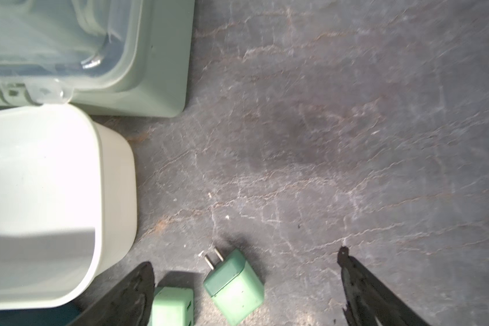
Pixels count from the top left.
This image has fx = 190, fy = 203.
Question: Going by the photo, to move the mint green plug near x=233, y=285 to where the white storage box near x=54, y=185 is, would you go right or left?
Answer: Left

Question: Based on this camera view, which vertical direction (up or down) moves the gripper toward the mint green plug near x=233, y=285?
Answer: Down

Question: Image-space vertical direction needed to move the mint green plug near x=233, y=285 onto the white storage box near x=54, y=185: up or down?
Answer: Up

